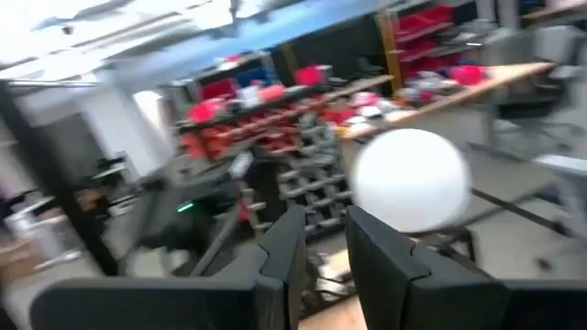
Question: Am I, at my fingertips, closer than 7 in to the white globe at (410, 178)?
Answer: nope

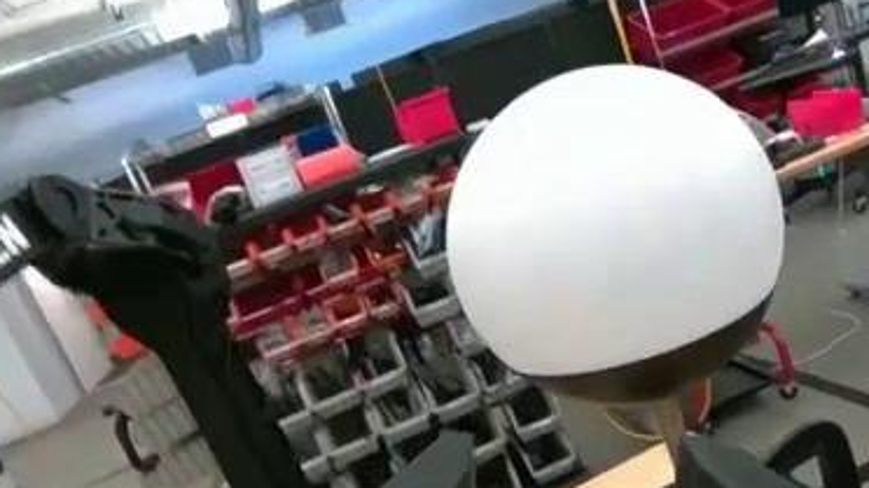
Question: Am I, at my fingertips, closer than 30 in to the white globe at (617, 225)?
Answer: yep

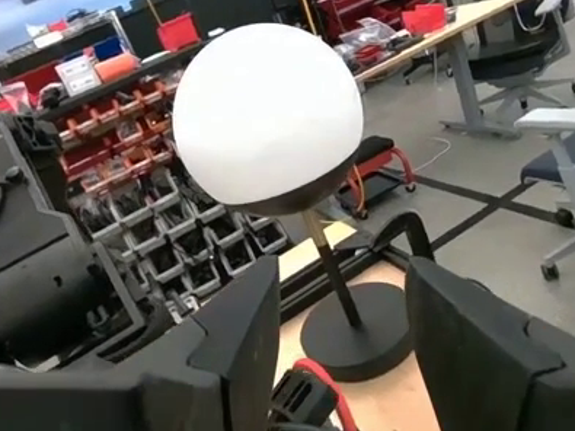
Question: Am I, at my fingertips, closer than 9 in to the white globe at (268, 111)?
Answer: nope

